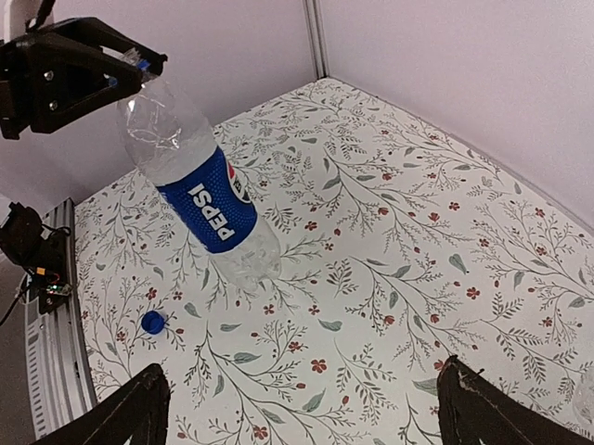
**Question:** Relative to the blue cap @ (153, 322), does the bottle @ (172, 147) belong to the foreground or the background of the shot?
**Answer:** The foreground.

**Question:** In image coordinates where y increases downward, which object has the bigger y value: the blue cap @ (153, 322) or the bottle @ (172, 147)?
**Answer:** The blue cap.

**Question:** If one sentence says the blue cap @ (153, 322) is not left of centre and another says the blue cap @ (153, 322) is not right of centre, which sentence is correct, the first or the second?
**Answer:** The second.

